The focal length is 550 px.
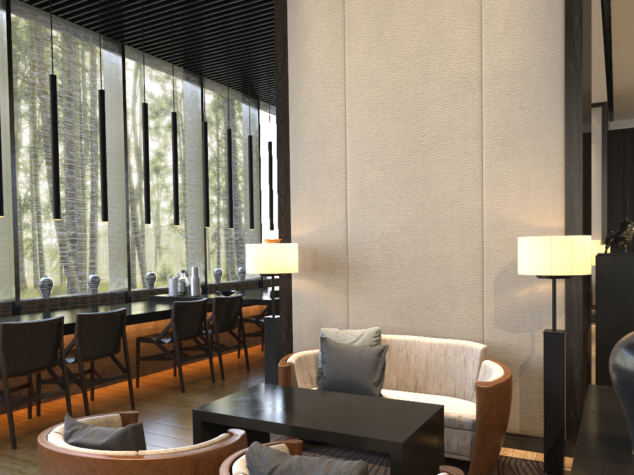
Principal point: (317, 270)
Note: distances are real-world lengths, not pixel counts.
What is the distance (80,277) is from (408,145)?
20429mm

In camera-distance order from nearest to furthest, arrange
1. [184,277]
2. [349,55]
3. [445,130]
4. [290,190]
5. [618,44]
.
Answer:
[445,130] < [349,55] < [290,190] < [184,277] < [618,44]

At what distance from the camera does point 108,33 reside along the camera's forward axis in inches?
260

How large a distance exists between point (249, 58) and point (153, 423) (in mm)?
5410

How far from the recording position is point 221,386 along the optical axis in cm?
517

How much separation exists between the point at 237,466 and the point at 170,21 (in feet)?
19.8

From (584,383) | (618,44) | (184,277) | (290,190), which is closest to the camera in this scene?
(584,383)

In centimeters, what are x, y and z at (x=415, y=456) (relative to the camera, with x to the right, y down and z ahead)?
(40, 76, 222)

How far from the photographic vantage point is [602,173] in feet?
36.2

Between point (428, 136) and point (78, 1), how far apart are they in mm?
4329

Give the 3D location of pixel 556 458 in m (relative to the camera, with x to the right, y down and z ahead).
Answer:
(1.32, 1.04, 3.02)

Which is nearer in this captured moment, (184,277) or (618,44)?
(184,277)

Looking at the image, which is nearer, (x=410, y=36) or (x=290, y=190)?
(x=410, y=36)

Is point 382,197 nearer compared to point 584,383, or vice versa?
point 584,383

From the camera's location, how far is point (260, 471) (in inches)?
60.9

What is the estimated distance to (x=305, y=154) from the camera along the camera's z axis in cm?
411

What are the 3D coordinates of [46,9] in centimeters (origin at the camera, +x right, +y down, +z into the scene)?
(-295, -285, 598)

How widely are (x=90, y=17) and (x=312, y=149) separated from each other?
3.78 meters

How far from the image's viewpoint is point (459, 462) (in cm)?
321

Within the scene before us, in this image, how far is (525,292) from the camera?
3.39 metres

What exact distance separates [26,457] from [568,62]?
13.4 ft

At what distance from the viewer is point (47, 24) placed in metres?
6.10

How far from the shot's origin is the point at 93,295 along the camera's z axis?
6626mm
